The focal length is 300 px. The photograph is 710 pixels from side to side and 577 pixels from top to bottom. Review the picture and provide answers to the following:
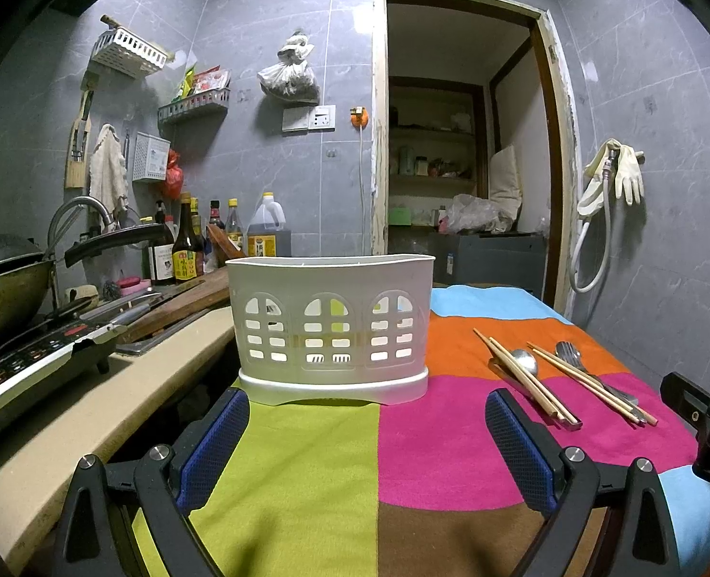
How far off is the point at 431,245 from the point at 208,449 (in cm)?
171.6

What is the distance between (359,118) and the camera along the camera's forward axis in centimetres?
80.7

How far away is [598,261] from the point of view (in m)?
0.80

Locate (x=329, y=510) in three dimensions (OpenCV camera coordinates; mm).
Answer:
(-16, 127, 133)

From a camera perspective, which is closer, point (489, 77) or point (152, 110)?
point (152, 110)

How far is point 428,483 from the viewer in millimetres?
154

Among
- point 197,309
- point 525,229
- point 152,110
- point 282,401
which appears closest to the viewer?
point 282,401

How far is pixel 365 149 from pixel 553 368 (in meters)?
0.80

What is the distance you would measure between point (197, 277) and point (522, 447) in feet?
2.57

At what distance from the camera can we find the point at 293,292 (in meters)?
0.23

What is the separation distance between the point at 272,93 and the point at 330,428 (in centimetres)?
92.3

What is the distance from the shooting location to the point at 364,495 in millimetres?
145

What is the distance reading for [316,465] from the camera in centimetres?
17.0

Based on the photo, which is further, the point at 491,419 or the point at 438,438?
the point at 438,438

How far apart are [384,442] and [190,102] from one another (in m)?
1.08

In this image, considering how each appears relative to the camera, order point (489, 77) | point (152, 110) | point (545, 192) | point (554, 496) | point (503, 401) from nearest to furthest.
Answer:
point (554, 496)
point (503, 401)
point (152, 110)
point (545, 192)
point (489, 77)

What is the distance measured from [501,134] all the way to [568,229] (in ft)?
4.05

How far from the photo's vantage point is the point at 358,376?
0.802 feet

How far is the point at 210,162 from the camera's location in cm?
87.5

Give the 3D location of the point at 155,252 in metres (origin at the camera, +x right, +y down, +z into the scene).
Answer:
(-0.588, -0.117, 0.720)

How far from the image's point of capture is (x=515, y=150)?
147.7cm

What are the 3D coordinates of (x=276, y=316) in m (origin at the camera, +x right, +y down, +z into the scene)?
(-0.064, 0.023, 0.234)

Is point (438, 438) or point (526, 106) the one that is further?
point (526, 106)
